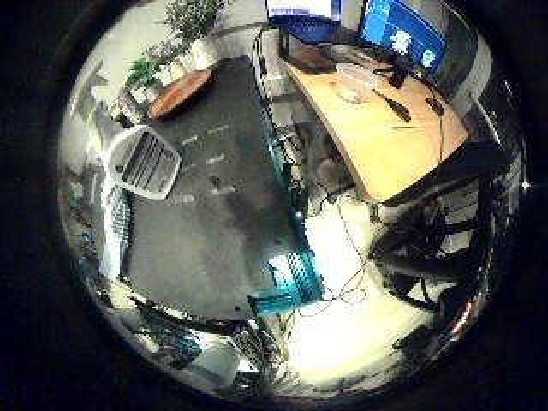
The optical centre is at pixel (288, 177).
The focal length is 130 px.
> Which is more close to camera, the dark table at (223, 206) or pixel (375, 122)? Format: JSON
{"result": "dark table at (223, 206)"}
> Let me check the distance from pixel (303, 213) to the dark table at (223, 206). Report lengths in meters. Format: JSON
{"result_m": 0.836}
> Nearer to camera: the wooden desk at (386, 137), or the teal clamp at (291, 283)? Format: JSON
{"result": "teal clamp"}
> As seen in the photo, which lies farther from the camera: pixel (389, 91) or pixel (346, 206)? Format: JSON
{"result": "pixel (346, 206)"}
